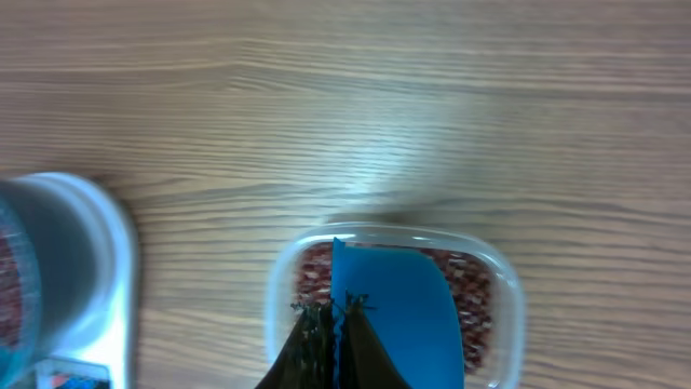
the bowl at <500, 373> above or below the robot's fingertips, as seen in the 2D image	below
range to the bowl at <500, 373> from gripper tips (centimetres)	17
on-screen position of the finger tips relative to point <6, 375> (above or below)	above
